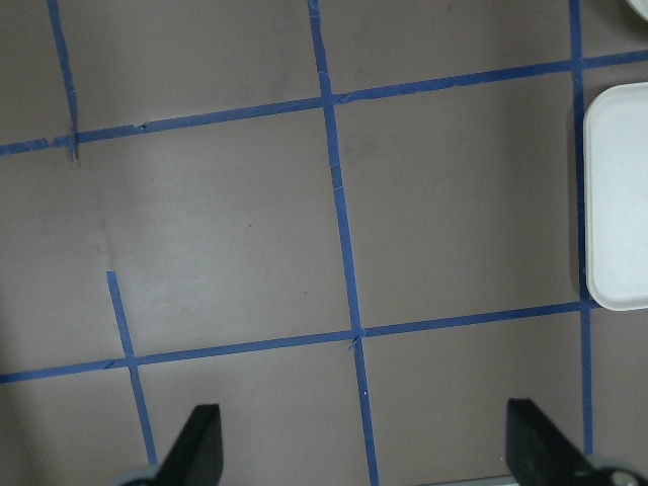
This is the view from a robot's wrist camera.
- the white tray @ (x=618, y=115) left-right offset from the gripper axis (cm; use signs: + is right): 26.9
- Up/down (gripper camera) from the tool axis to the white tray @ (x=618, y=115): up
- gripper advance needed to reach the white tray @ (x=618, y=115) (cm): 31.1
